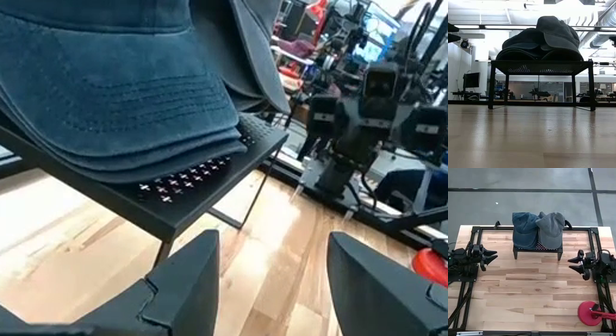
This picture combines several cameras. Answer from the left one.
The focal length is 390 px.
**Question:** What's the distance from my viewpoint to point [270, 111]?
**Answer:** Close to 42.3 cm.

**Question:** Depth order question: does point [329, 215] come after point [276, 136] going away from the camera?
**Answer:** yep

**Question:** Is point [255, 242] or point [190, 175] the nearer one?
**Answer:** That would be point [190, 175].

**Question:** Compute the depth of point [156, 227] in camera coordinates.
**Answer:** 22.2 cm from the camera.

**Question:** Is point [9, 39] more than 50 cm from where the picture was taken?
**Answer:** nope

